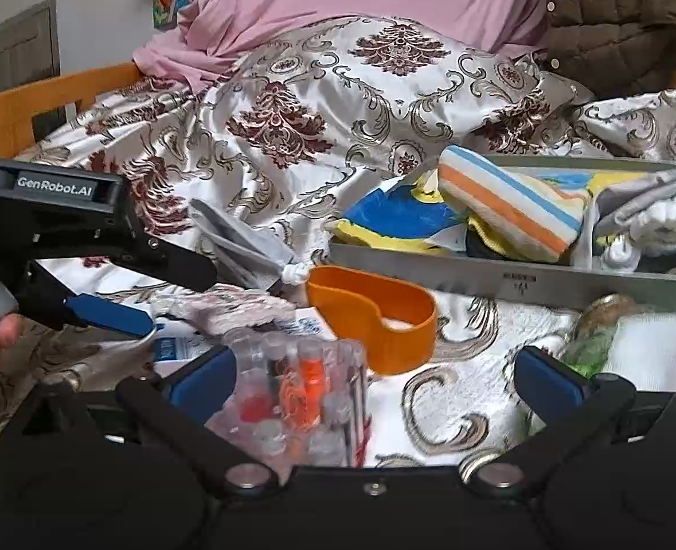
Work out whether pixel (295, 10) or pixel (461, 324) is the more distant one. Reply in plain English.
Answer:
Seen from the camera, of pixel (295, 10) and pixel (461, 324) the further one is pixel (295, 10).
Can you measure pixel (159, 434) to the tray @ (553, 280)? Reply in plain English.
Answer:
The Euclidean distance from pixel (159, 434) to the tray @ (553, 280) measures 9.7 inches.
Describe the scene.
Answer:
Black gripper jaws with blue pads reach over a bed covered in a shiny patterned spread, with another gripper at the left. Various small items lie on the bed, including a curved orange object, a clear container and a grey bin holding folded cloths. A pink cloth and a brown quilted item are at the back.
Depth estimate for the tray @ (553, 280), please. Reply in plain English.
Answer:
From where the picture was taken, the tray @ (553, 280) is about 9.8 inches away.
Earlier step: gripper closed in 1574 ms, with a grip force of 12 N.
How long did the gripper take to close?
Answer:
The gripper took 1574 ms to close.
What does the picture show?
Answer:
It shows robot-style grippers over a patterned bedspread scattered with household items and a bin of folded cloths.
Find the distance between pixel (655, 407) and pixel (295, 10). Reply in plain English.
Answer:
distance from pixel (655, 407) to pixel (295, 10) is roughly 44.3 inches
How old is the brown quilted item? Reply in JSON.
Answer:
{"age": null, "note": "can't tell from the photo"}
